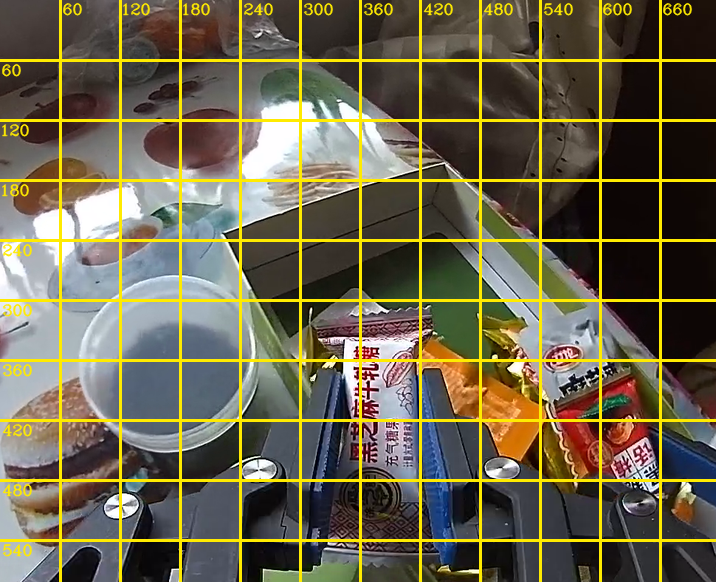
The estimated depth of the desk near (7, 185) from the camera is 271mm.
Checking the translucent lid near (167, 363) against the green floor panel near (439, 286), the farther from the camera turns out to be the green floor panel.
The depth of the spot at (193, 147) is 316mm.
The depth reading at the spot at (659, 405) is 190mm.
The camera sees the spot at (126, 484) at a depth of 173mm.
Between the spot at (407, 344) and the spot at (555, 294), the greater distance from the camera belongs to the spot at (555, 294).
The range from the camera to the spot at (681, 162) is 683mm.
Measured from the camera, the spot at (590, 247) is 830mm away.
